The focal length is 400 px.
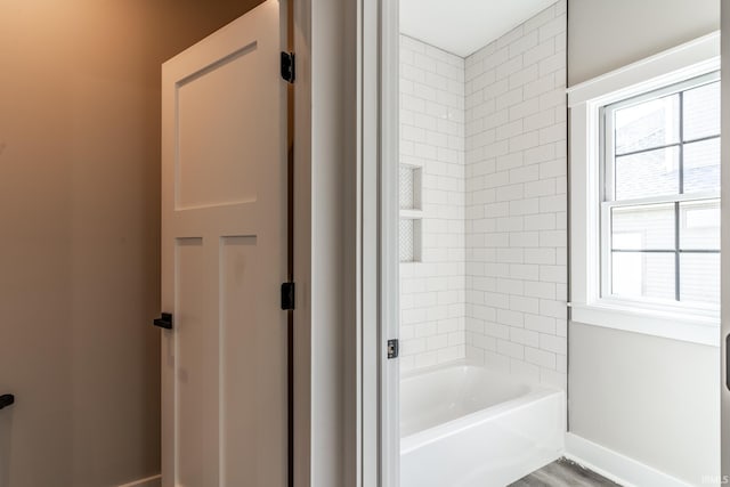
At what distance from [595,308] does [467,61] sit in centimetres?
210

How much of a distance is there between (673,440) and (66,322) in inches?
115

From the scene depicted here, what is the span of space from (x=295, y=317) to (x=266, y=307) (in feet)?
0.43

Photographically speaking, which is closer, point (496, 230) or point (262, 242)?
point (262, 242)

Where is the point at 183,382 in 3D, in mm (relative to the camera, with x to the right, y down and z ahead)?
(-730, 559, 1587)

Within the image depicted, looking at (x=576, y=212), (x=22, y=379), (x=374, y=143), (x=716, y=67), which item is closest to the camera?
(x=374, y=143)

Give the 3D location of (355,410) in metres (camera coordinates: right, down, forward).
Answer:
(-0.03, 0.45, 1.06)

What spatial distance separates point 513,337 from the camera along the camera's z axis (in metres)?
2.81

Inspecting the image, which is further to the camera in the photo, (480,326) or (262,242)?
(480,326)

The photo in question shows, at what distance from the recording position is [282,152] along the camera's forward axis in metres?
1.19

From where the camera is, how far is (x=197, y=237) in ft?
4.95

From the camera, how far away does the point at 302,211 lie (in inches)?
43.8

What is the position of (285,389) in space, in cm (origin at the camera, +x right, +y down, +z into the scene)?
(-24, 44, 118)

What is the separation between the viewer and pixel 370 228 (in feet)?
3.53

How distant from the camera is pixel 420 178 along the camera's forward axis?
2.95m

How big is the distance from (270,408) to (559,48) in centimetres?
269

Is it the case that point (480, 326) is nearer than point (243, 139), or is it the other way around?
point (243, 139)

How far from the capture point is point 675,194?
6.88 feet

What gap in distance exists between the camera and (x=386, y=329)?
3.58 feet

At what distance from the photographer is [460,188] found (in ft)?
10.4

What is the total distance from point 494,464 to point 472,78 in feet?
8.82

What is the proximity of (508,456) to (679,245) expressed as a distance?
1458 mm

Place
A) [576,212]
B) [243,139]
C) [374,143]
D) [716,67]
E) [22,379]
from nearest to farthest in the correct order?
[374,143]
[243,139]
[22,379]
[716,67]
[576,212]
